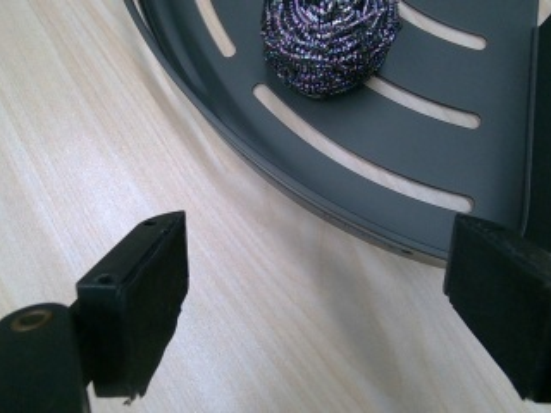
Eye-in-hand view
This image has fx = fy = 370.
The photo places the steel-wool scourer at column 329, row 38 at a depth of 14.5 centimeters.
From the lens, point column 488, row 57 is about 17.6 centimeters away.
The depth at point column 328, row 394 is 16.4 centimeters.
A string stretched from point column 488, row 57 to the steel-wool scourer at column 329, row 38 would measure 8.6 centimeters.
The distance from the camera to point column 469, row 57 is 17.7 centimeters.
